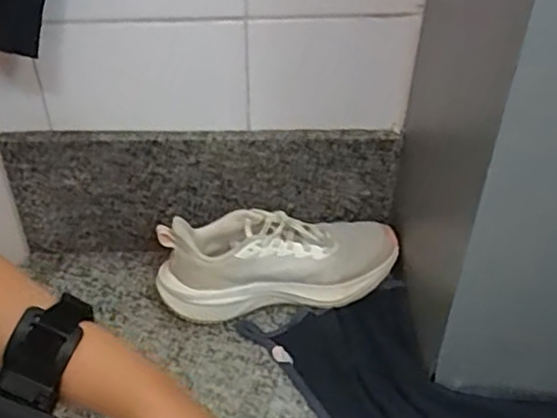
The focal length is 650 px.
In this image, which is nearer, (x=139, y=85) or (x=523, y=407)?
(x=523, y=407)

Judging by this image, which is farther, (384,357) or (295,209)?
(295,209)

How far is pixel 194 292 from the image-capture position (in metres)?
0.635

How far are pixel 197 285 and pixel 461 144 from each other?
0.305 m

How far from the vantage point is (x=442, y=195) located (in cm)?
72.6

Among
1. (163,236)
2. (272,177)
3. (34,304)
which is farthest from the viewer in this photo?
(272,177)

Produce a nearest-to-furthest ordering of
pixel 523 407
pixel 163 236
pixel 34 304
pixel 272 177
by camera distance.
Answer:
pixel 34 304
pixel 523 407
pixel 163 236
pixel 272 177

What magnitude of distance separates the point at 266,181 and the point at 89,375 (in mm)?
358

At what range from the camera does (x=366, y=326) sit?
2.118ft

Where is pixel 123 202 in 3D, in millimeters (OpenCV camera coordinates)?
(-166, -7, 694)

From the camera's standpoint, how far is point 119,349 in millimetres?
377

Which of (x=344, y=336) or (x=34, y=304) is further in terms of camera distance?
(x=344, y=336)

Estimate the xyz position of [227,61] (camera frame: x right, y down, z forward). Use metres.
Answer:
(-0.048, -0.137, 0.620)

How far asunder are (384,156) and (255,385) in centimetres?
27.0

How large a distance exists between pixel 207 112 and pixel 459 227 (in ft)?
0.982

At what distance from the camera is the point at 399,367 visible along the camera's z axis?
60.3 centimetres

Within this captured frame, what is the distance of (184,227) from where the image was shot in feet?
2.048

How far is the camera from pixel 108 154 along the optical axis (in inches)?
26.01

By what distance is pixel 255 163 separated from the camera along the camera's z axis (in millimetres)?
676

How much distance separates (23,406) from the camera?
14.17 inches

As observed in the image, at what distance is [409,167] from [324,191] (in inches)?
4.33

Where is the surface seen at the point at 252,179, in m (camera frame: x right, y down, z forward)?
(-0.028, -0.030, 0.687)

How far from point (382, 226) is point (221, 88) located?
219 millimetres
